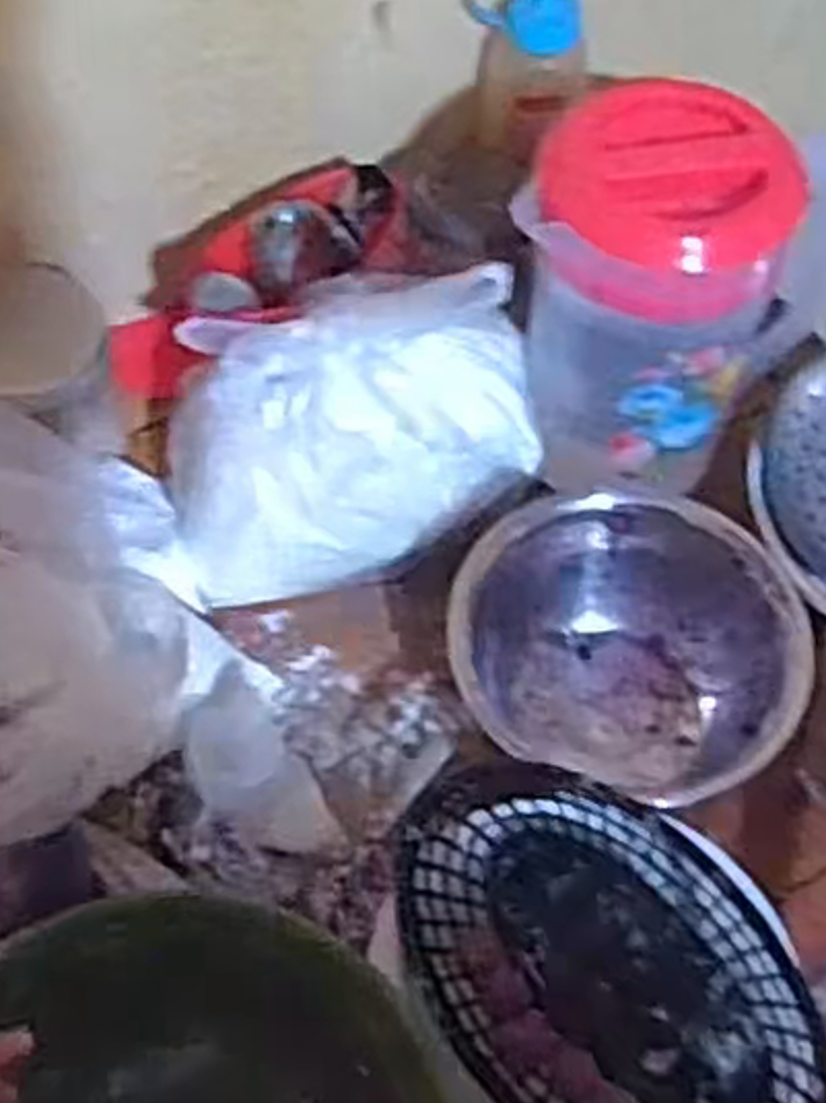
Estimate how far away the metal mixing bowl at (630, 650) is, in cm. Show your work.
Edges: (447, 650), (814, 650)
Real size ≈ 19.1 cm
Size in pixels = 814 - 447 = 367 px
Focal length ≈ 1400 px
Depth = focal length · real size / size in pixels = 1400 · 19.1 / 367 = 72.9 cm
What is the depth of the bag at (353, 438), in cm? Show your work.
Edges: (166, 480), (531, 402)
Real size ≈ 20.0 cm
Size in pixels = √((531 - 166)² + (480 - 402)²) = 373 px
Depth = focal length · real size / size in pixels = 1400 · 20.0 / 373 = 75.1 cm
